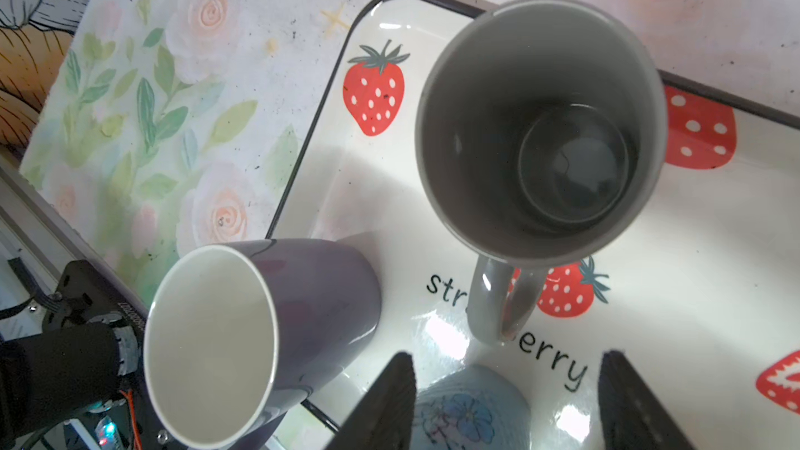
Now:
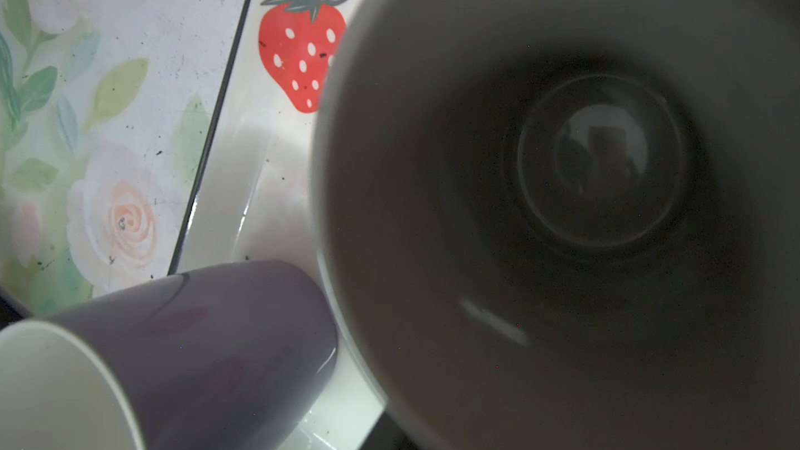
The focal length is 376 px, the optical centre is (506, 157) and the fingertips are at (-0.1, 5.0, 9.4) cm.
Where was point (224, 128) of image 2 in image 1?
[312, 147]
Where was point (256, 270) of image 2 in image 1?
[327, 246]
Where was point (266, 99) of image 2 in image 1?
[343, 126]
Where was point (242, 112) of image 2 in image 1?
[326, 136]
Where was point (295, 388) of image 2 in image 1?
[343, 339]
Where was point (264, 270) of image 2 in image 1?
[333, 247]
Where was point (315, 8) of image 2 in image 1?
[383, 65]
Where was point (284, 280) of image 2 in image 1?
[349, 255]
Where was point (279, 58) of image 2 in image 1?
[355, 98]
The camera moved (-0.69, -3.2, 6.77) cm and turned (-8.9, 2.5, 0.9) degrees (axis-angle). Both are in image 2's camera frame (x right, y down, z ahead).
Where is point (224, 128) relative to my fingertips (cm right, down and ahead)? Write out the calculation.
Match in image 1: (312, 147)
Lens distortion: small
Corrected for the turn = (312, 147) rotated by (8.9, -2.5, -0.9) degrees = (287, 90)
Parallax in x = 287 - 224 = 63 px
Pixels from centre = 287 - 506 = -219 px
Depth = (focal length · move right - pixels from centre · move ahead) / parallax = (376 · (-0.69) - (-219) · 6.77) / 63 = (-259.44 - (-1482.63)) / 63 = 1223.19 / 63 = 19.4 cm
Right of the camera = (x - centre x) · depth / focal length = (224 - 506) · 19.4 / 376 = -14.5 cm
Down from the camera = (y - centre y) · depth / focal length = (128 - 157) · 19.4 / 376 = -1.5 cm
Offset = (right, down, depth) - fingertips = (-14.5, -1.5, 19.4) - (-0.1, 5.0, 9.4) = (-14.4, -6.5, 10.0) cm
Between the fingers? no
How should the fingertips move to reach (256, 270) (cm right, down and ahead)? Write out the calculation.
Match in image 1: (327, 246)
Lens distortion: small
Corrected for the turn = (327, 246) rotated by (8.9, -2.5, -0.9) degrees = (312, 190)
Parallax in y = 190 - 270 = -80 px
Pixels from centre = 190 - 157 = 33 px
Depth = (focal length · move down - pixels from centre · move ahead) / parallax = (376 · (-3.2) - 33 · 6.77) / (-80) = (-1203.2 - 223.41) / (-80) = -1426.61 / (-80) = 17.8 cm
Right of the camera ≈ -11.8 cm
Down from the camera ≈ 5.0 cm
Offset = (right, down, depth) - fingertips = (-11.8, 5.0, 17.8) - (-0.1, 5.0, 9.4) = (-11.7, 0.0, 8.4) cm
Between the fingers? no
